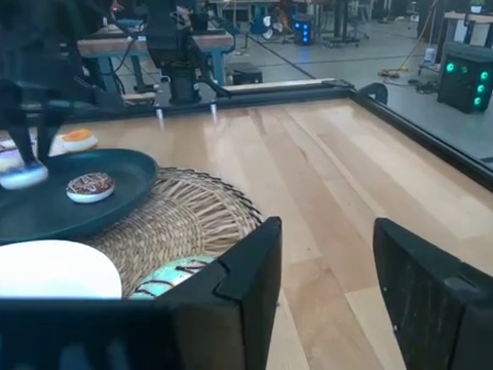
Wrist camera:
Measured left/right from the fingertips, the black plate near (32, 214) sits 29.2 cm left.
For the fingertips to be even with the black plate near (32, 214), the arm must advance 22.4 cm.
